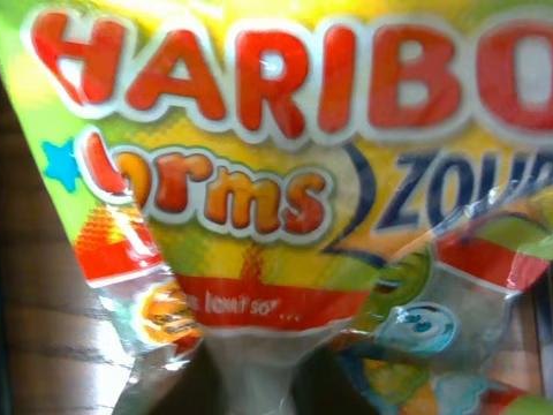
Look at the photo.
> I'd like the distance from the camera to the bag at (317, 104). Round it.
3 inches.
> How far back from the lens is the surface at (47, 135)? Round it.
3 inches.
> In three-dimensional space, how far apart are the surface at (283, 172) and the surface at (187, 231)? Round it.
1 inch.
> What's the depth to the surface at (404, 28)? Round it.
3 inches.
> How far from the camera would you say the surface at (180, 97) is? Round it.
3 inches.
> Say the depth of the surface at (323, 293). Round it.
3 inches.
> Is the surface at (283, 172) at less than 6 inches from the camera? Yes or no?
Yes.
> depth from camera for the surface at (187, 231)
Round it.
3 inches.
